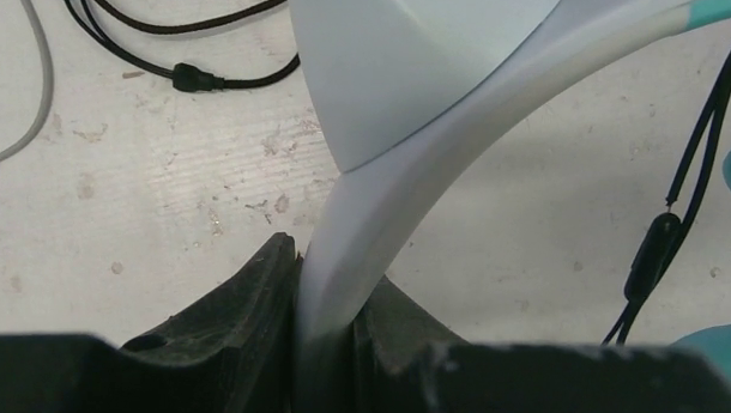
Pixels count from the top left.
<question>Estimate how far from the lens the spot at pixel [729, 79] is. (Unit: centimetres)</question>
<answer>Looks like 30.1 centimetres.</answer>
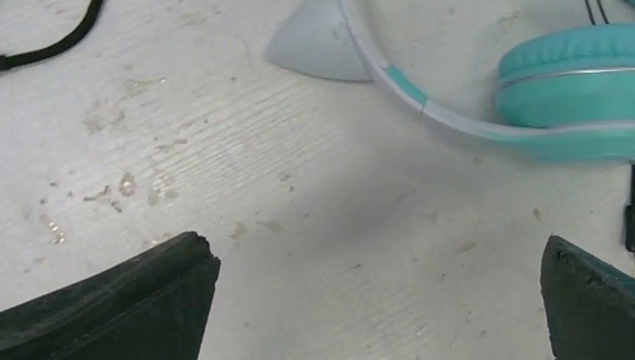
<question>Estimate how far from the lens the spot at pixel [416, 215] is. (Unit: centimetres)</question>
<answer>Looks like 27.5 centimetres.</answer>
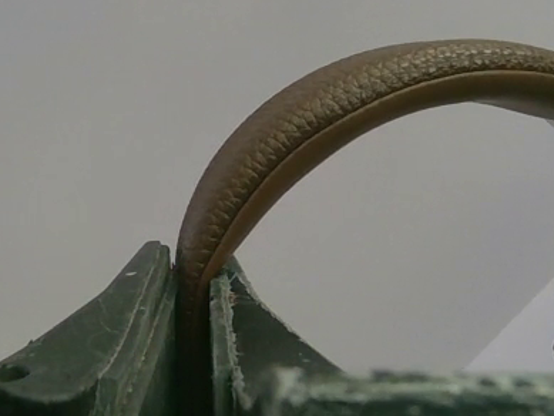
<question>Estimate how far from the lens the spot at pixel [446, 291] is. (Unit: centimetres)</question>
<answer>Looks like 99.2 centimetres.</answer>
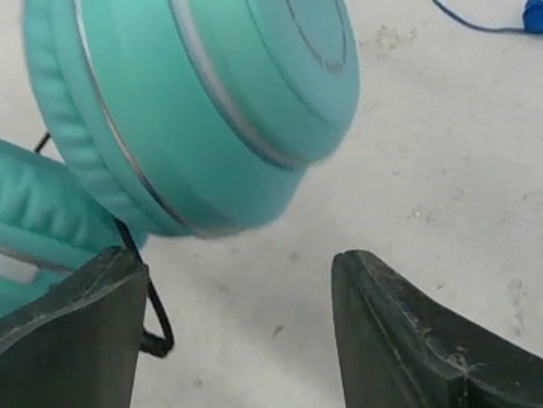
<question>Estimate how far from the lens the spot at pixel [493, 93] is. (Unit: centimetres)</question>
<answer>Looks like 39.7 centimetres.</answer>
